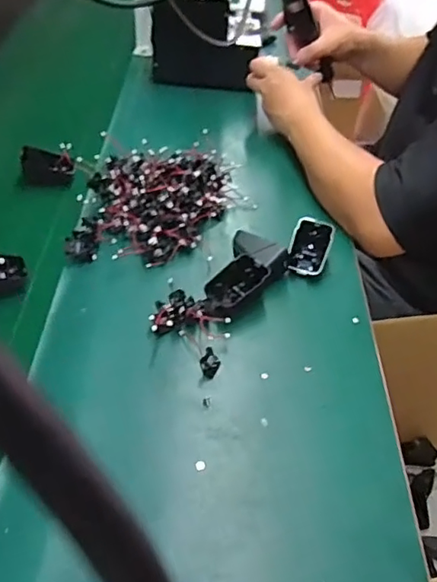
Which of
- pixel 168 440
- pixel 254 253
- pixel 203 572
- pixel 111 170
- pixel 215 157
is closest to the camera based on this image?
pixel 203 572

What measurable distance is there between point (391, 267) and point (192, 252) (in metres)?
0.396

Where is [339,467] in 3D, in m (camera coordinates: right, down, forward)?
(0.106, 0.155, 0.474)

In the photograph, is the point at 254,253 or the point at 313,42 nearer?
the point at 254,253

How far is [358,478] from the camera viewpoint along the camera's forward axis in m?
0.464

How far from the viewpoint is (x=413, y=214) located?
0.689m

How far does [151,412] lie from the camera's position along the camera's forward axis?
0.516 metres

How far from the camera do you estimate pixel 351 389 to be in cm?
54.2

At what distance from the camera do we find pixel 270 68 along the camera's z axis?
2.810 ft

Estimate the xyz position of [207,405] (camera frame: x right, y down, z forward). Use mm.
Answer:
(-10, 108, 519)

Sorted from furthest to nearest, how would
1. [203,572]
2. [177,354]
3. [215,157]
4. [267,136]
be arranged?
[267,136] > [215,157] > [177,354] > [203,572]

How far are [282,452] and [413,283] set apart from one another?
50.3cm

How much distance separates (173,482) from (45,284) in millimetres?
283

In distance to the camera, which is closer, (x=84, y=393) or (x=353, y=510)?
(x=353, y=510)

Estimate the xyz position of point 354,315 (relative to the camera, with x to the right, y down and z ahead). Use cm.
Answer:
(15.2, 2.8, 61.7)

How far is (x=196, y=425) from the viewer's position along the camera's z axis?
503 millimetres

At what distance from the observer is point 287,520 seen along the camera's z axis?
440mm

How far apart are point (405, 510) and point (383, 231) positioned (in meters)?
0.351

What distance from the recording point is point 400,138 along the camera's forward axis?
0.986 m

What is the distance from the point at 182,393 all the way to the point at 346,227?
13.32 inches

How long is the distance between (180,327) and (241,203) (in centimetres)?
24.5

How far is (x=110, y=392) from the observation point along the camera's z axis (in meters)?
0.532

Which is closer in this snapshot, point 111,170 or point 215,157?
point 111,170
